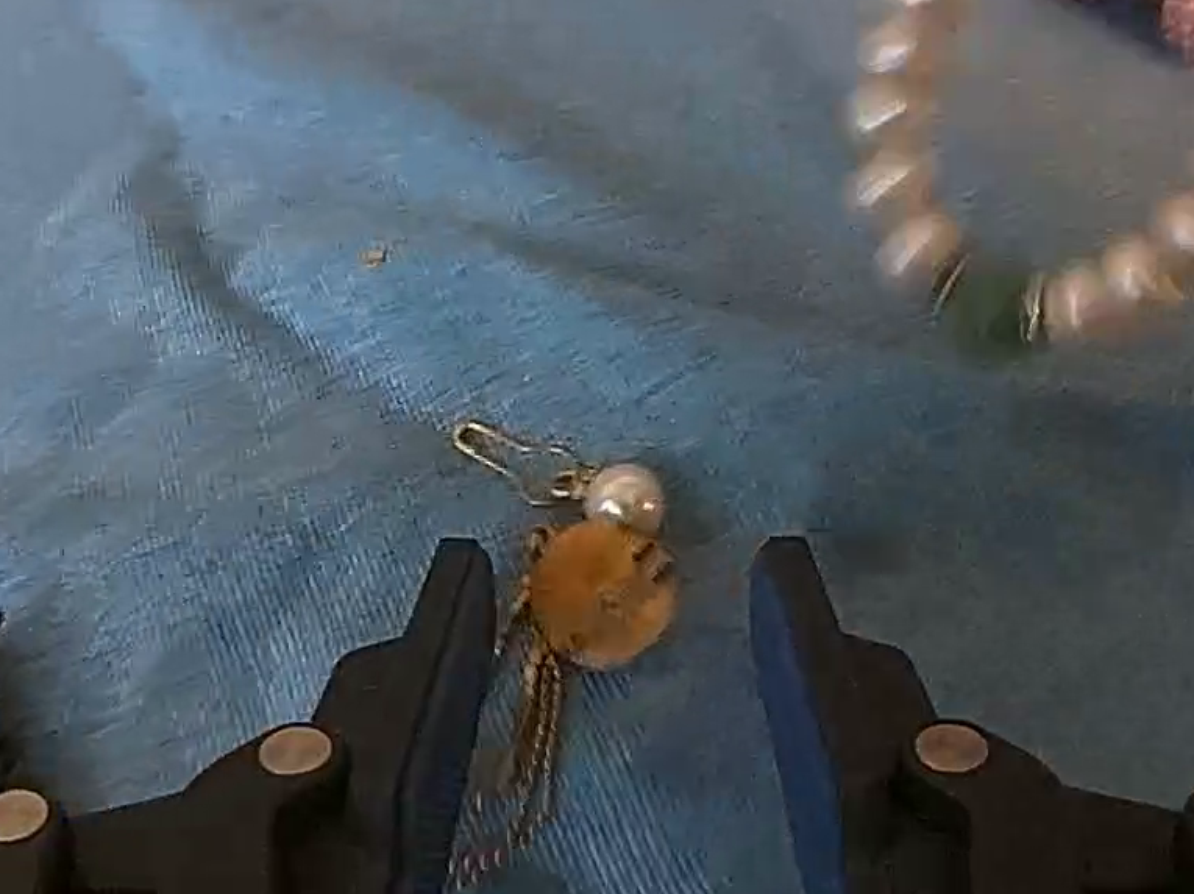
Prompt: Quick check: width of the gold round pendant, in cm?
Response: 2.0 centimetres

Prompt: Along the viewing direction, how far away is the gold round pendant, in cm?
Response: 12.4 centimetres

